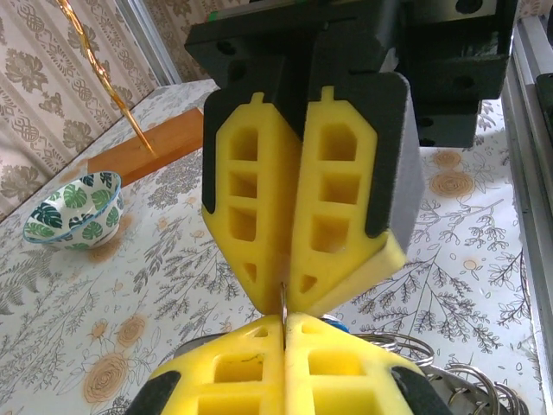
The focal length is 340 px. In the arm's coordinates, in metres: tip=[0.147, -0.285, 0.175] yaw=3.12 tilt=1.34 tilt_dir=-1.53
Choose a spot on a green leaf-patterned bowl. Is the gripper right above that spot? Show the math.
Green leaf-patterned bowl: at (60, 216)
Going straight down, the gripper lands: below the picture
Gap right in the picture ≈ -0.332 m
Gap up in the picture ≈ 0.280 m
Picture right, in the arm's axes = (cos(yaw), sin(yaw)) = (cos(3.12), sin(3.12)) = (-1.000, 0.022)
Picture up, in the arm's axes = (-sin(yaw), cos(yaw)) = (-0.022, -1.000)
Move = gap right · picture right + gap up · picture up = -0.332 · (-1.000, 0.022) + 0.280 · (-0.022, -1.000) = (0.326, -0.287) m
New position = tip + move = (0.147, -0.285) + (0.326, -0.287) = (0.473, -0.572) m
Length of the move = √(0.326² + (-0.287)²) = 0.434 m
Lined up (within 0.02 m)? 0.434 ≥ 0.02, so no
